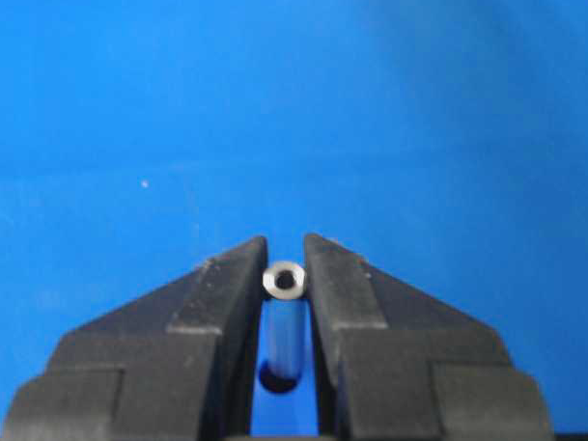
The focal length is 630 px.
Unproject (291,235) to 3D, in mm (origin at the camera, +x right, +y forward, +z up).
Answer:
(-1, 254, -6)

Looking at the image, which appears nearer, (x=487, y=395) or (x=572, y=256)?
(x=487, y=395)

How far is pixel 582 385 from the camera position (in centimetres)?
22.6

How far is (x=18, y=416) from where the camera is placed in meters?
0.080

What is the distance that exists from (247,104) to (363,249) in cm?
9.1

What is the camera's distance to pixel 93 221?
0.253m

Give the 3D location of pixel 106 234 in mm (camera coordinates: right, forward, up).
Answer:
(-75, 250, -6)

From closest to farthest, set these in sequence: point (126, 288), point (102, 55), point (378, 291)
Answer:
point (378, 291) → point (126, 288) → point (102, 55)

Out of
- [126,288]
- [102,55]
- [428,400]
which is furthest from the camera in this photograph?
[102,55]

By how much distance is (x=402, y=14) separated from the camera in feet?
1.084

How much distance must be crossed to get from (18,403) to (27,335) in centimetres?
15.8

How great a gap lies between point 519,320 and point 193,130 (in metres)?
0.158

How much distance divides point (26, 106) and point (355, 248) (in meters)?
0.162

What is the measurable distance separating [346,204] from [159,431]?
19.2cm

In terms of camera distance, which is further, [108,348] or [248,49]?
[248,49]

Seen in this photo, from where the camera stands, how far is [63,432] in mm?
79

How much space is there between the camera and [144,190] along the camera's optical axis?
0.262 meters

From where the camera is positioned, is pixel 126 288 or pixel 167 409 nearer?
pixel 167 409

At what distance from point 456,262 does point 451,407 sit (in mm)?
178

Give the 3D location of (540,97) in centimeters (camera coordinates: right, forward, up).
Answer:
(11.8, 30.3, 5.9)

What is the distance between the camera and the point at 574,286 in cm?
24.8

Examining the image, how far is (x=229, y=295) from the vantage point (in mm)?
111

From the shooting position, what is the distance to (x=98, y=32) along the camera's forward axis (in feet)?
1.026
